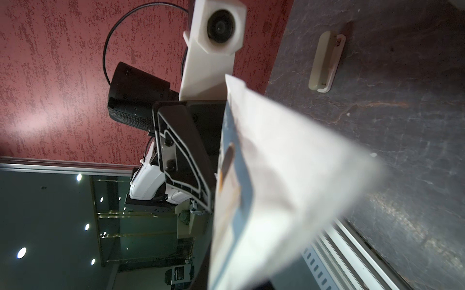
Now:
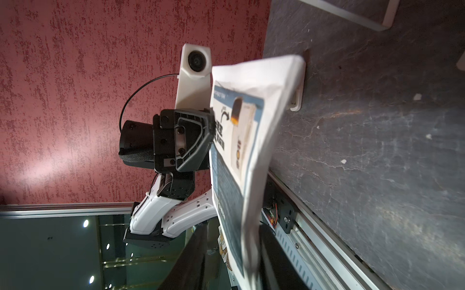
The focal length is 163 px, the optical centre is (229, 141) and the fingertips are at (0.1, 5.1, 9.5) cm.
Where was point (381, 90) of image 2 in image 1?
[443, 84]
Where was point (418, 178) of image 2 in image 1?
[463, 185]
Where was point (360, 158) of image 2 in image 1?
[395, 155]
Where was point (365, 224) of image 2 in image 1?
[386, 219]
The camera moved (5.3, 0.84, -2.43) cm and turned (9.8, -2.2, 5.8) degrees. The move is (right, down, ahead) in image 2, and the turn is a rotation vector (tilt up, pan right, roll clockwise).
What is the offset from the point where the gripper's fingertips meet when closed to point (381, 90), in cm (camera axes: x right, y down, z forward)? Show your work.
Match in image 1: (443, 84)
Lens distortion: small
Without the rotation = (443, 84) rotated by (-9.8, 2.2, -5.8) degrees = (443, 91)
Shift in x = 443 - 381 = 62 px
Pixels from centre = 443 - 229 = 214 px
Depth = (focal length × move right - pixels from centre × move ahead) / shift = (163 × 5.3 - 214 × (-2.43)) / 62 = (863.9 - (-520.02)) / 62 = 1383.92 / 62 = 22.3 cm
Right of the camera ≈ 20.9 cm
Down from the camera ≈ -6.6 cm
Offset = (right, down, depth) - fingertips = (20.9, -6.6, 22.3) - (0.1, 5.1, 9.5) = (20.8, -11.7, 12.8) cm
Is that point where the fingertips would close? no
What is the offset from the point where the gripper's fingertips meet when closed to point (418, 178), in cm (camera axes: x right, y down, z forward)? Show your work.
Match in image 1: (463, 185)
Lens distortion: small
Without the rotation = (463, 185) rotated by (-9.8, 2.2, -5.8) degrees = (502, 193)
Shift in x = 502 - 418 = 84 px
Pixels from centre = 502 - 229 = 273 px
Depth = (focal length × move right - pixels from centre × move ahead) / shift = (163 × 5.3 - 273 × (-2.43)) / 84 = (863.9 - (-663.39)) / 84 = 1527.29 / 84 = 18.2 cm
Right of the camera ≈ 21.2 cm
Down from the camera ≈ 3.9 cm
Offset = (right, down, depth) - fingertips = (21.2, 3.9, 18.2) - (0.1, 5.1, 9.5) = (21.1, -1.2, 8.7) cm
Is that point where the fingertips would close? no
